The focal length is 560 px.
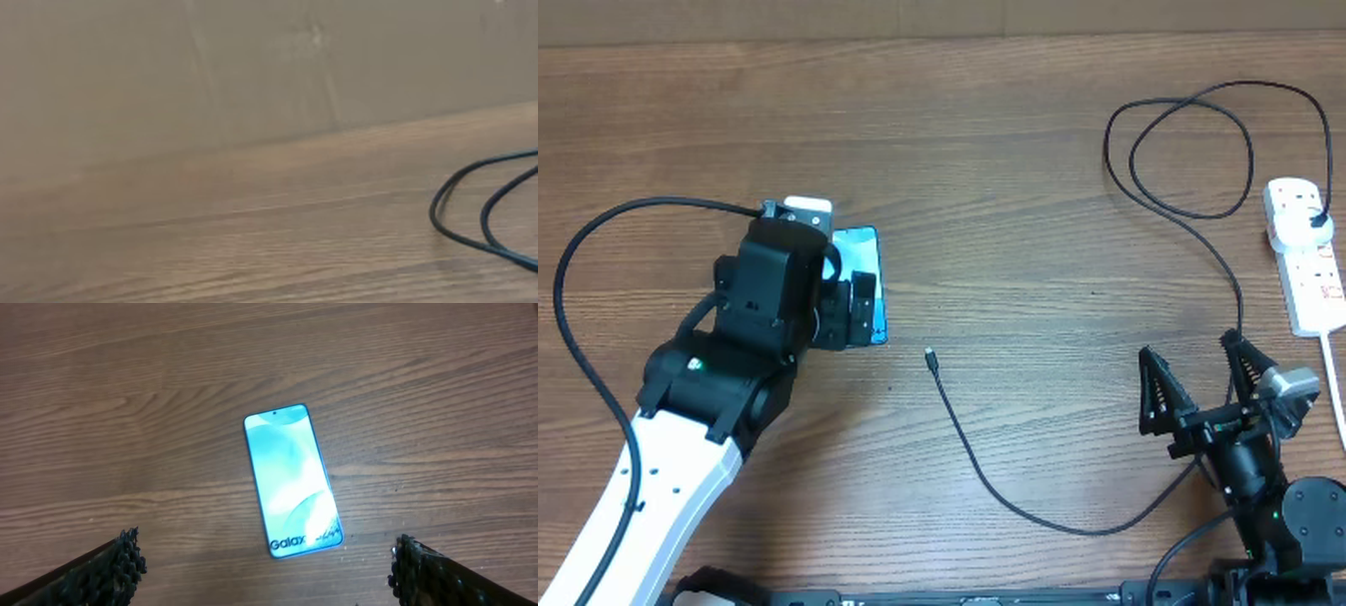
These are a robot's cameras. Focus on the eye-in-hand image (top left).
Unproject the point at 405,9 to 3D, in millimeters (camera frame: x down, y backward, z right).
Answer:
(-147, -572, 141)

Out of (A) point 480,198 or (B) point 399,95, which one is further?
(B) point 399,95

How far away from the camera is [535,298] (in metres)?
0.334

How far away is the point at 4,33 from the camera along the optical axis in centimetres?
75.5

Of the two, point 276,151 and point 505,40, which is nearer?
point 505,40

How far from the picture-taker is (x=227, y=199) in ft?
1.909

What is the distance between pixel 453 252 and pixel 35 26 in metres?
0.601

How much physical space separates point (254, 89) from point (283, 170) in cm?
12.0

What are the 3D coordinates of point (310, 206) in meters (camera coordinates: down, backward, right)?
(0.051, -0.518, 0.039)

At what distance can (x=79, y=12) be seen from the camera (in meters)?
0.702

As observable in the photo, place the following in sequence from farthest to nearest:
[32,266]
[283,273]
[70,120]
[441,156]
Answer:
[70,120] → [32,266] → [441,156] → [283,273]

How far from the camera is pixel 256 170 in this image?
626mm

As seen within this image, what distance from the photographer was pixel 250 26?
637 mm

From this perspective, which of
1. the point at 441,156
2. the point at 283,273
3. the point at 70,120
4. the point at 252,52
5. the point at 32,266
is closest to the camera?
the point at 283,273

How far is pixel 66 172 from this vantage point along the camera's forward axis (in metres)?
0.826

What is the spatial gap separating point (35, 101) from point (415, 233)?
585 mm

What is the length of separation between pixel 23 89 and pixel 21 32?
8.6 cm

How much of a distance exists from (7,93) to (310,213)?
20.52 inches

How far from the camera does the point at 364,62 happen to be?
611 mm

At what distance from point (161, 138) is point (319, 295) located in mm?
408

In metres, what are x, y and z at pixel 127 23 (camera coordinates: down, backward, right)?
(-0.158, -0.686, -0.173)

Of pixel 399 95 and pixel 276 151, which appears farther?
pixel 276 151

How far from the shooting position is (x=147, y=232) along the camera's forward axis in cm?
57.1
